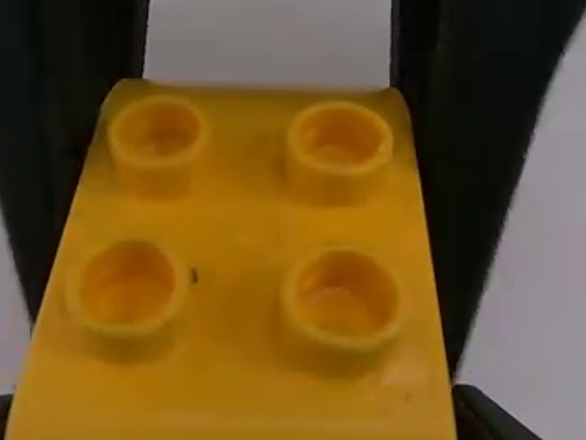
Depth to point (x=102, y=139), please.

6.6 centimeters

Depth to point (x=252, y=392), please.

5.2 centimeters

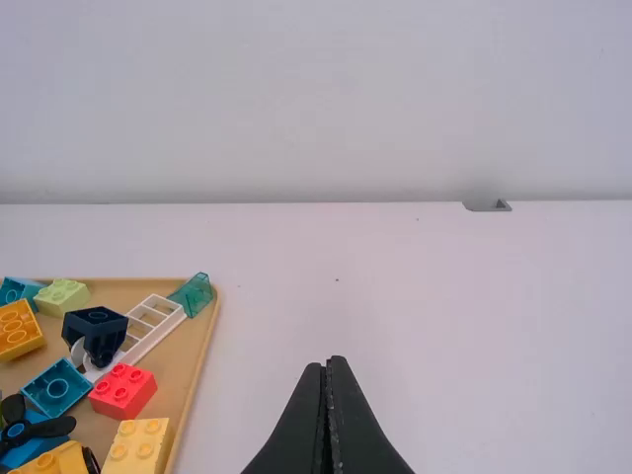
Depth to point (x=260, y=207), please.

55.5 centimeters

Depth to point (x=139, y=170), please.

56.1 centimeters

